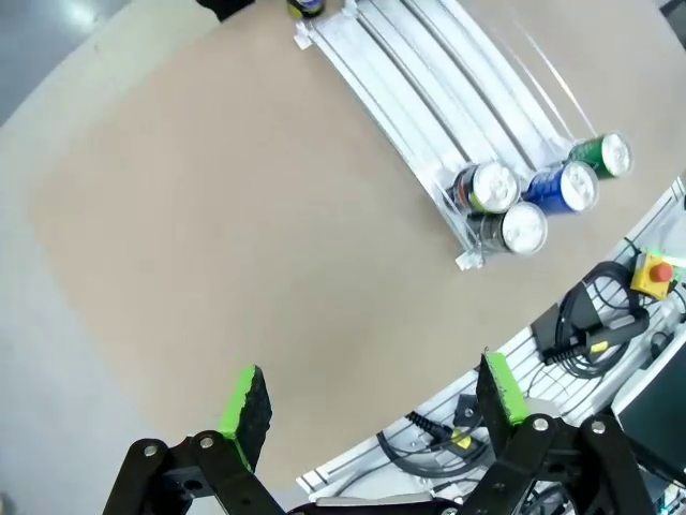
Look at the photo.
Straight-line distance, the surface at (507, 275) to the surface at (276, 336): 31.6 cm.
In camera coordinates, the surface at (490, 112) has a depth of 46.8 cm.
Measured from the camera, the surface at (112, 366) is 48.4 cm away.
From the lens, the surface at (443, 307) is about 48.9 cm away.
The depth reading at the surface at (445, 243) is 48.4 cm.
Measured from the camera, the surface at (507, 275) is 48.9 cm away.
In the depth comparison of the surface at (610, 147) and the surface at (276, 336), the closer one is the surface at (610, 147).
